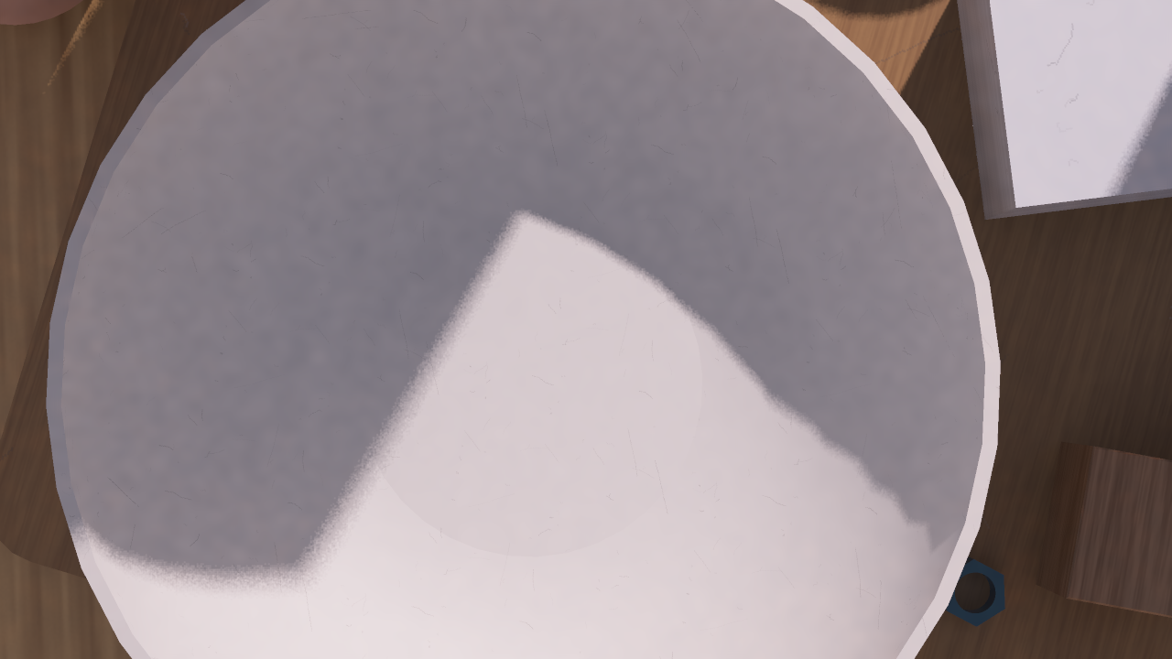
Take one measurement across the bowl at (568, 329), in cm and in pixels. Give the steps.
Physical size ≈ 18.7 cm
Edge pixels: (49, 329), (995, 329)
Size in pixels = 995 − 49 = 946 px
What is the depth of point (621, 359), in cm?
50.0
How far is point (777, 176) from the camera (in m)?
0.488
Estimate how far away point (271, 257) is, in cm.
49.3
